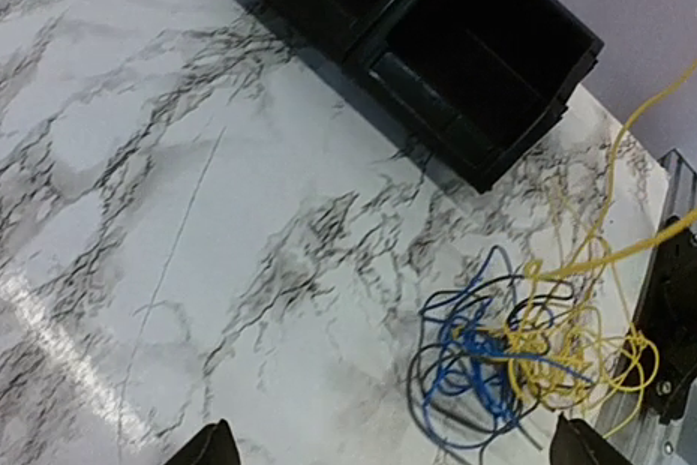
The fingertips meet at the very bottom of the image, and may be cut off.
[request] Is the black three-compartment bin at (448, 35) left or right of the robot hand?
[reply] right
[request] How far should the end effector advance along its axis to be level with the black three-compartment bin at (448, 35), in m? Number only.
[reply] 0.376
